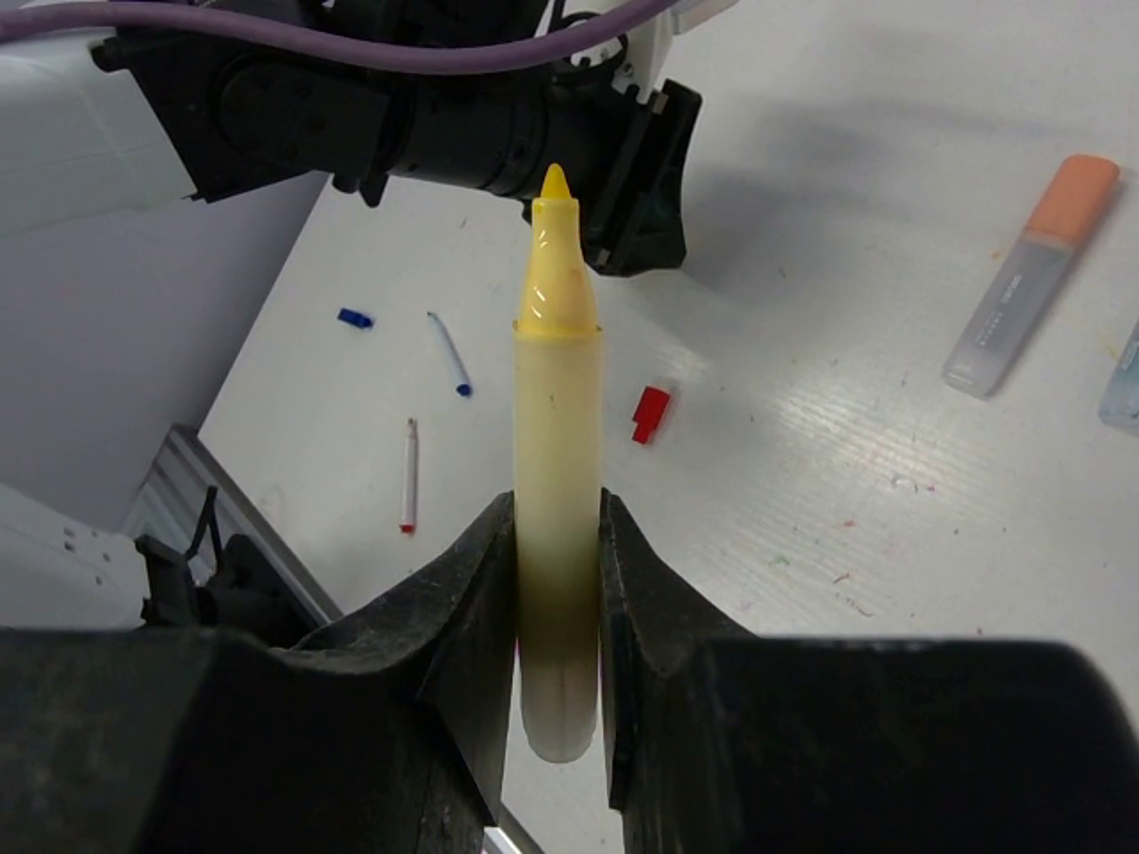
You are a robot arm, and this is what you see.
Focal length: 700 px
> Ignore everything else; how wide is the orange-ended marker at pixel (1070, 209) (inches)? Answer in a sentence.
The orange-ended marker at pixel (1070, 209) measures 1.0 inches across.
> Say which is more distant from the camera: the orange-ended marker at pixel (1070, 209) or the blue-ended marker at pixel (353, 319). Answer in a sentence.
Checking the orange-ended marker at pixel (1070, 209) against the blue-ended marker at pixel (353, 319), the farther from the camera turns out to be the blue-ended marker.
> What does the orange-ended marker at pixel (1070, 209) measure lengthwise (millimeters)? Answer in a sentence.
The overall length of the orange-ended marker at pixel (1070, 209) works out to 118 millimeters.
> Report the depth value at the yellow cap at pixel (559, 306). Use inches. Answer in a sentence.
Measured from the camera, the yellow cap at pixel (559, 306) is 4.2 inches away.
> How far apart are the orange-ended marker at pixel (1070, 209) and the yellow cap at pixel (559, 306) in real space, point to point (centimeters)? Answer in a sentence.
A string stretched from the orange-ended marker at pixel (1070, 209) to the yellow cap at pixel (559, 306) would measure 31.7 centimeters.
